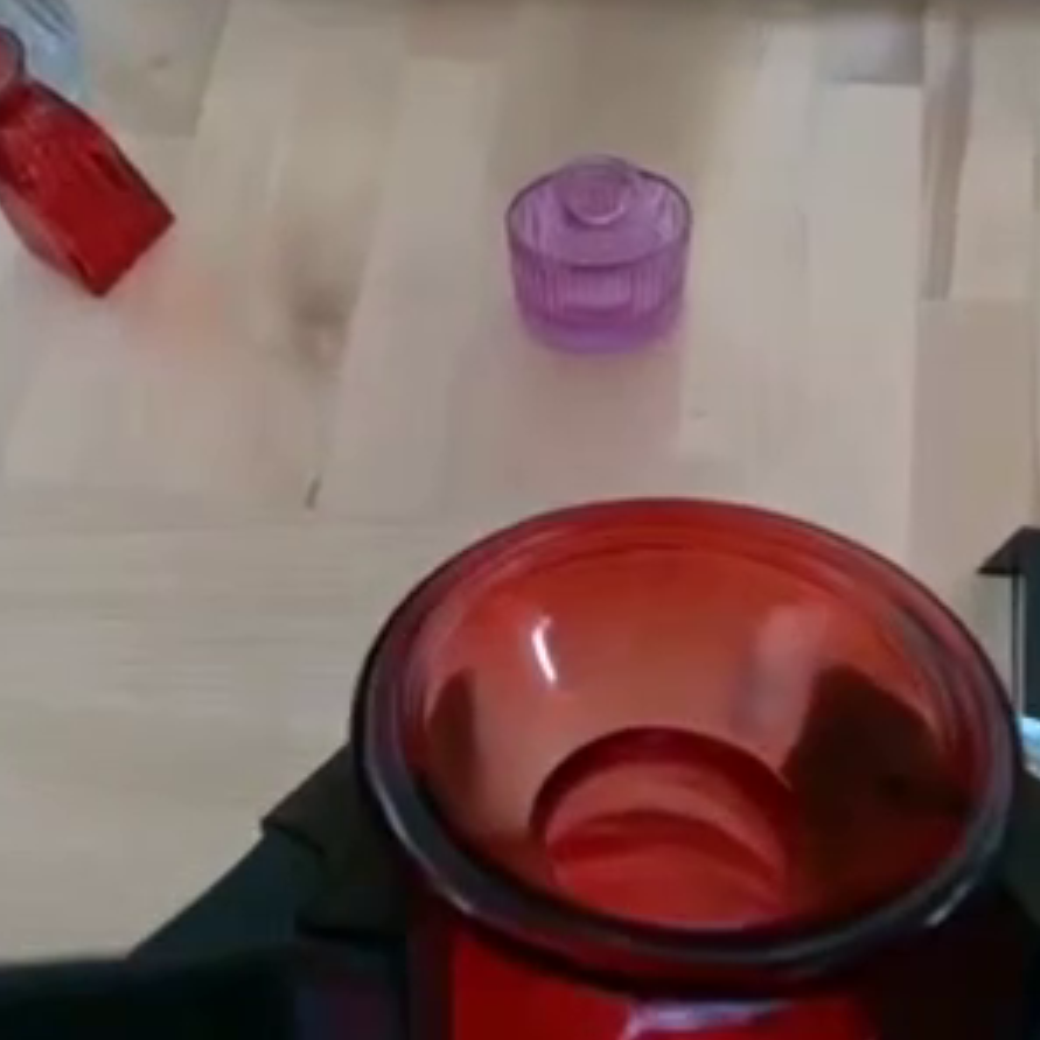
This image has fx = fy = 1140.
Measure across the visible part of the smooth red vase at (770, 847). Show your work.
True size ≈ 3.8 cm
Edge pixels: (400, 847), (996, 847)
Size in pixels = 996 − 400 = 596 px
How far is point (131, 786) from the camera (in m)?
0.297
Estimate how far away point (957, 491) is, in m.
0.452
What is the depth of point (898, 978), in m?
0.075
